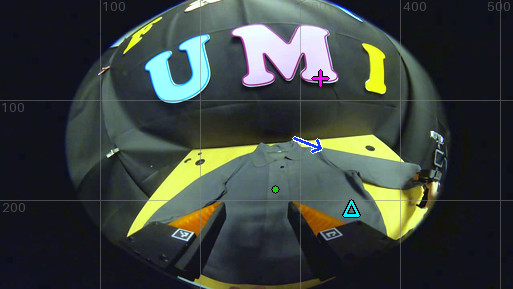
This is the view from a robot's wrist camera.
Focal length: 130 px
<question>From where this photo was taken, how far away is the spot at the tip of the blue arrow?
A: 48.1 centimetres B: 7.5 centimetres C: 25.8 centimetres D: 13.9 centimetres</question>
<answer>A</answer>
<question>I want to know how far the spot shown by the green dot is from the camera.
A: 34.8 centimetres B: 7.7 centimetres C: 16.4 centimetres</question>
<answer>A</answer>
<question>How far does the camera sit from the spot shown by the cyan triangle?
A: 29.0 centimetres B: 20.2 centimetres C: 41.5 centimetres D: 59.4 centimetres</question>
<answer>B</answer>
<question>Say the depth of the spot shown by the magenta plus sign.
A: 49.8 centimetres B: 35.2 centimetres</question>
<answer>B</answer>
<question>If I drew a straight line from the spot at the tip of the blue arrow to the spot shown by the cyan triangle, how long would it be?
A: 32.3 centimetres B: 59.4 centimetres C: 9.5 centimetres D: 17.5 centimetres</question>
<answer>A</answer>
